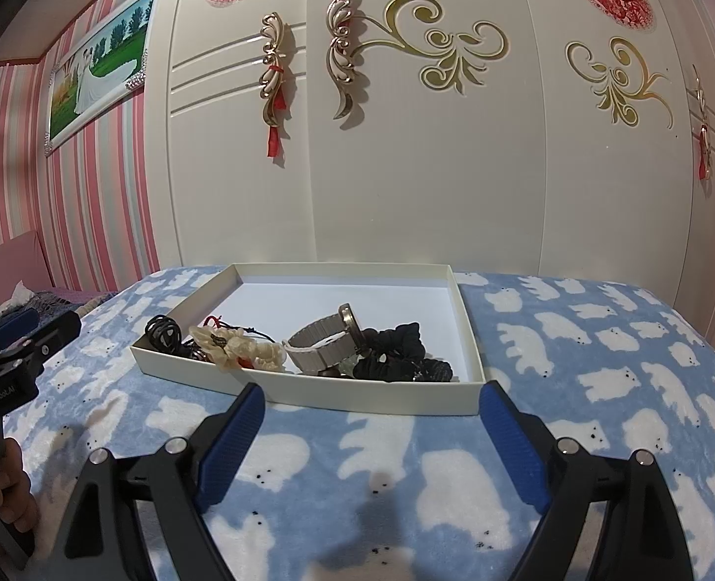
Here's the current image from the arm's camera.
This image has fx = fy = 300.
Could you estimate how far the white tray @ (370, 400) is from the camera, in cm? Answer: 20.9cm
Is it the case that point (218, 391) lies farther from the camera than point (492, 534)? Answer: Yes
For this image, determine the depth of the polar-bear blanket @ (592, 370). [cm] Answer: 22.3cm
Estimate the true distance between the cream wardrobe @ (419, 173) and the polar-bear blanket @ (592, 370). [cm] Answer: 37.0cm
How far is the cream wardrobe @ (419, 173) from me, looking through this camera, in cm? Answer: 44.7cm
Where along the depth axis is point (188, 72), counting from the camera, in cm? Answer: 42.1cm
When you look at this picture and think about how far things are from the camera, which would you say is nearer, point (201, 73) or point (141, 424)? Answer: Point (141, 424)
